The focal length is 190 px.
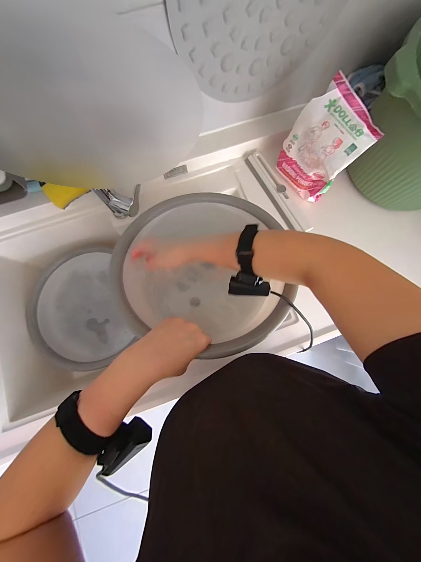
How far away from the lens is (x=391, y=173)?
46.4 cm

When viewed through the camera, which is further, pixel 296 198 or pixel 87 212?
pixel 87 212

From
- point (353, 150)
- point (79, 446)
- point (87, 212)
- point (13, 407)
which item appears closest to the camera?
point (79, 446)

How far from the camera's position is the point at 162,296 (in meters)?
0.46

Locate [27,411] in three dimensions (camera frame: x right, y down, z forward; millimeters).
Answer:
(-493, 351, 522)

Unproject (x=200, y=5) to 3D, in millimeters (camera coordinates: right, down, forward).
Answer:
(-16, -453, 319)

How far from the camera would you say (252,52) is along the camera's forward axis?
1.324 feet

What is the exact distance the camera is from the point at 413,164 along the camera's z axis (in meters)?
0.42

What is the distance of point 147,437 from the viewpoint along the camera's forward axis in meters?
0.25

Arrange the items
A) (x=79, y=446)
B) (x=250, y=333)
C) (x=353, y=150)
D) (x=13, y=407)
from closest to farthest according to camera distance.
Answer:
(x=79, y=446)
(x=250, y=333)
(x=353, y=150)
(x=13, y=407)

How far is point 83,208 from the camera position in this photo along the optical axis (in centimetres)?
65.2

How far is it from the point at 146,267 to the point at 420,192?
67.0 centimetres

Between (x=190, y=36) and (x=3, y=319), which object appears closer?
(x=190, y=36)

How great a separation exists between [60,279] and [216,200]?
0.58 m

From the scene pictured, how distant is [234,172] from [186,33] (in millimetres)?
281

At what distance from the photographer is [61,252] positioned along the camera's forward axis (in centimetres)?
65.1

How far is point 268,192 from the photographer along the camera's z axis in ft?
1.83

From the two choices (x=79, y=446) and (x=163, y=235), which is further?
(x=163, y=235)

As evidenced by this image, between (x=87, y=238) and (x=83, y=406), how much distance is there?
62.9 cm

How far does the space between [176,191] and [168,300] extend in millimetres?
342

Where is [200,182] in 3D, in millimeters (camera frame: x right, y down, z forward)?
(-31, -304, 597)

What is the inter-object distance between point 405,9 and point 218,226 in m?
0.69

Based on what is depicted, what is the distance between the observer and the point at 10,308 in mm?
549
